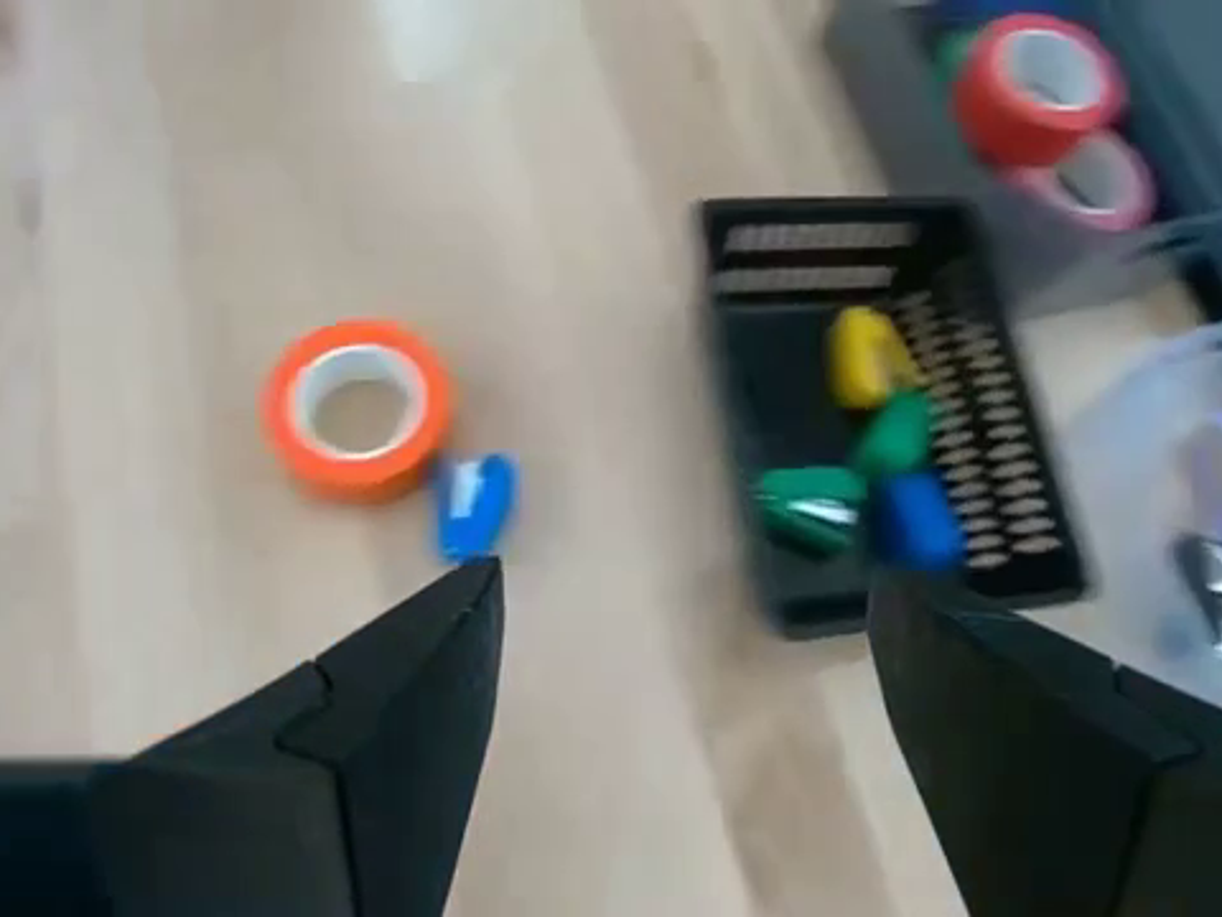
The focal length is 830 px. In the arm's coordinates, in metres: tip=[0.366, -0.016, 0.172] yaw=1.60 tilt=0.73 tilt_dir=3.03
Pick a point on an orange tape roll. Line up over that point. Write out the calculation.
Orange tape roll: at (352, 352)
Going straight down, the gripper lands at: (581, 702)
Offset right in the picture ~ -0.085 m
Offset up in the picture ~ 0.114 m
Picture right, in the arm's axes = (cos(yaw), sin(yaw)) = (cos(1.60), sin(1.60)) = (-0.029, 1.000)
Picture up, in the arm's axes = (-sin(yaw), cos(yaw)) = (-1.000, -0.029)
Move = offset right * picture right + offset up * picture up = -0.085 * (-0.029, 1.000) + 0.114 * (-1.000, -0.029) = (-0.112, -0.088) m
Target = tip + move = (0.366, -0.016) + (-0.112, -0.088) = (0.254, -0.104) m
Length of the move = sqrt((-0.112)**2 + (-0.088)**2) = 0.142 m
Lined up to begin with (within 0.02 m)? 0.142 >= 0.02, so no
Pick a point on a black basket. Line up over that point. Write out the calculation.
Black basket: at (805, 255)
Going straight down, the gripper lands at: (581, 702)
Offset right in the picture ~ 0.082 m
Offset up in the picture ~ 0.167 m
Picture right, in the arm's axes = (cos(yaw), sin(yaw)) = (cos(1.60), sin(1.60)) = (-0.029, 1.000)
Picture up, in the arm's axes = (-sin(yaw), cos(yaw)) = (-1.000, -0.029)
Move = offset right * picture right + offset up * picture up = 0.082 * (-0.029, 1.000) + 0.167 * (-1.000, -0.029) = (-0.169, 0.077) m
Target = tip + move = (0.366, -0.016) + (-0.169, 0.077) = (0.197, 0.061) m
Length of the move = sqrt((-0.169)**2 + 0.077**2) = 0.186 m
Lined up to begin with (within 0.02 m)? 0.186 >= 0.02, so no
